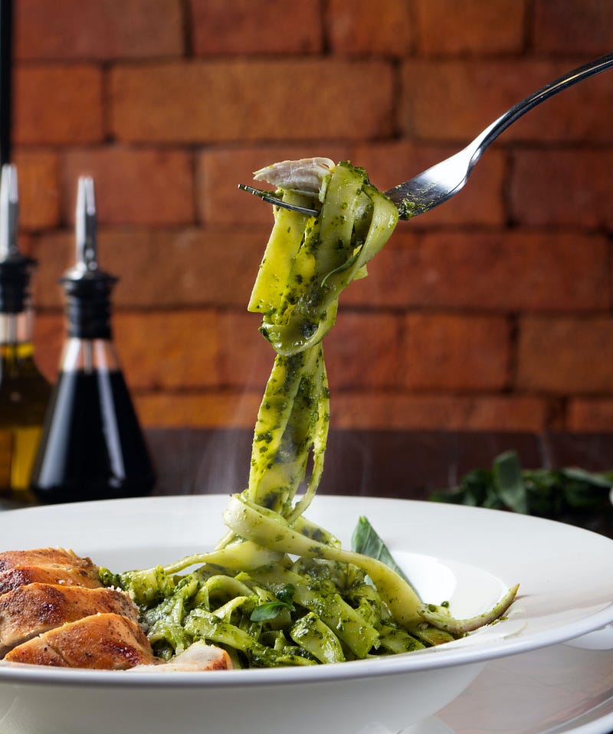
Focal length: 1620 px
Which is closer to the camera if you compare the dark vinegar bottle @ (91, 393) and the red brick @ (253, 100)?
dark vinegar bottle

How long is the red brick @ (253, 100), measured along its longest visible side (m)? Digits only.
0.241

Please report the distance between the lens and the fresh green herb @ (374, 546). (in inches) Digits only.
28.3

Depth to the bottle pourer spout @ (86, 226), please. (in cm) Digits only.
86.6

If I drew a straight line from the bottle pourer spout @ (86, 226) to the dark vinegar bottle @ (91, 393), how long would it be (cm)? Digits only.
8.9

